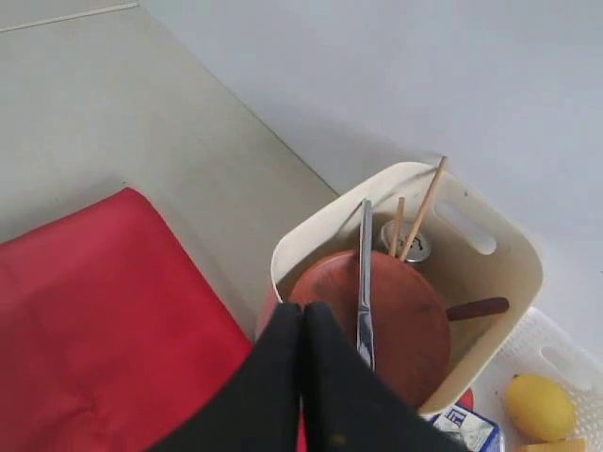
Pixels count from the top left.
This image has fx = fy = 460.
- Depth to the chopsticks near (421, 209), please.
- 47.9 cm
- What's the camera's distance to the steel cup near (415, 248)?
- 49.0 cm
- Do you think the spot at pixel (239, 250) or the spot at pixel (485, 121) is closer to the camera?
- the spot at pixel (485, 121)
